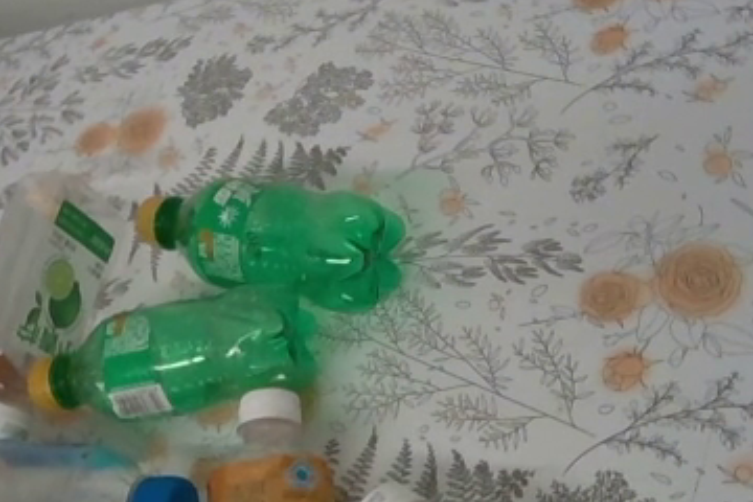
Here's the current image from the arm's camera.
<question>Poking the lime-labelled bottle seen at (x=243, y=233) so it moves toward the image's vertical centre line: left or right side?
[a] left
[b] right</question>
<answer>[a]</answer>
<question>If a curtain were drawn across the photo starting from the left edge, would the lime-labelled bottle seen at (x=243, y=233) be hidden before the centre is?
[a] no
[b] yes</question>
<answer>[b]</answer>
